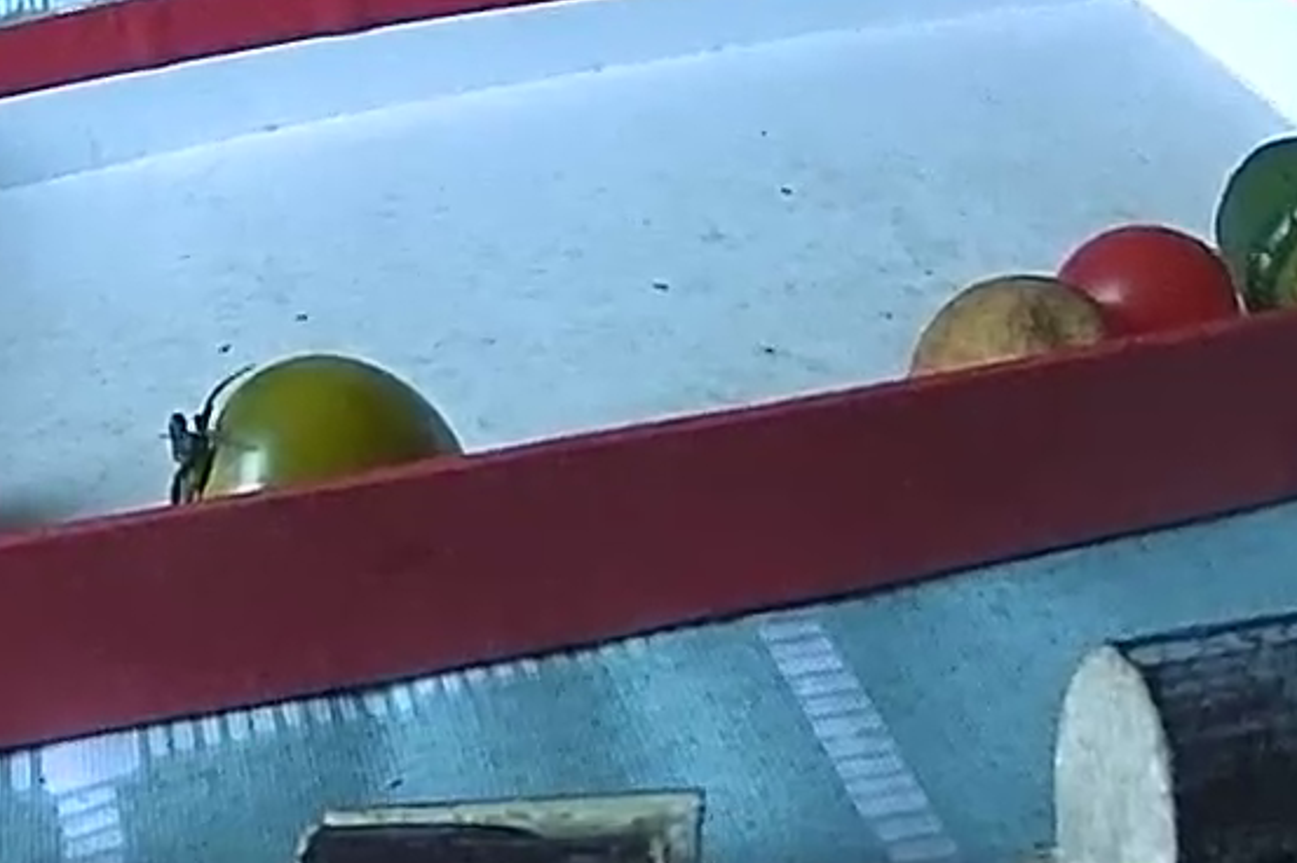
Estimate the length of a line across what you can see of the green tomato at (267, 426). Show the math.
Physical span ≈ 3.1 cm
Edges: (171, 446), (419, 396)
Span in the image = √((419 − 171)² + (446 − 396)²) = 253 px
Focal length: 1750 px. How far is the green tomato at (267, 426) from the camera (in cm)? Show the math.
Depth = focal length × physical span / span in the image = 1750 × 3.1 / 253 = 21.4 cm
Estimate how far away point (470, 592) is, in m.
0.207
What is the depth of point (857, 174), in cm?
31.5
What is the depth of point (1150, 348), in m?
0.199
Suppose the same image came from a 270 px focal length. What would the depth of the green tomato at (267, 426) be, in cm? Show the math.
Depth = focal length × physical span / span in the image = 270 × 3.1 / 253 = 3.3 cm
